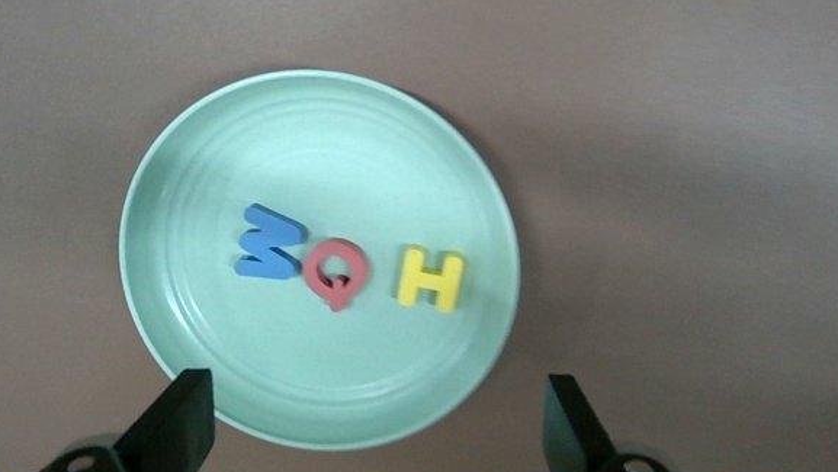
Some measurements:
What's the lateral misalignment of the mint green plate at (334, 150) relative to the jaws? left 1.2 inches
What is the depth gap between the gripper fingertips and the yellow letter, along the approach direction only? 5.1 inches
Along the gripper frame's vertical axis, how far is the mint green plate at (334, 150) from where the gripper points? up 2.8 inches
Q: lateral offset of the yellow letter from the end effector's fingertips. right 1.0 inches
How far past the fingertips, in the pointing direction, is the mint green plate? 5.1 inches
